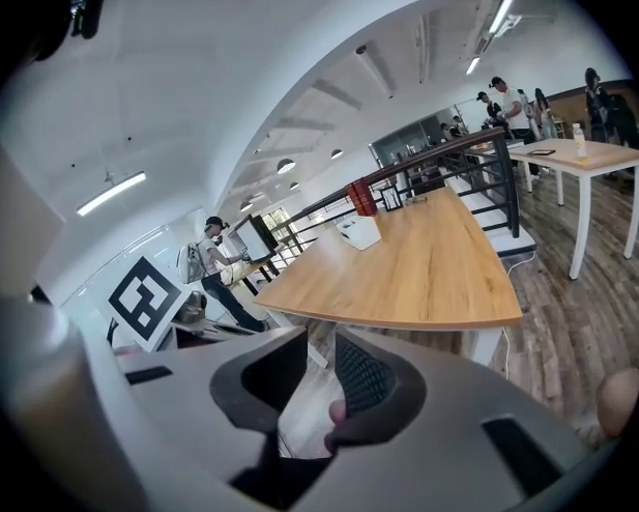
<question>Estimate the distance from the camera to the spot at (278,135).</question>
<answer>The camera is 363 centimetres from the spot at (278,135).</answer>
<question>Say the depth of the spot at (298,249).</question>
<answer>About 242 centimetres from the camera.</answer>
<question>please estimate depth for the spot at (326,329)</question>
<answer>138 centimetres from the camera.</answer>
<question>distance between the spot at (202,170) and the spot at (278,135)?</question>
<answer>approx 227 centimetres</answer>
<question>checking depth order, the spot at (202,170) or the spot at (282,209) nearer the camera?</question>
<answer>The spot at (202,170).</answer>
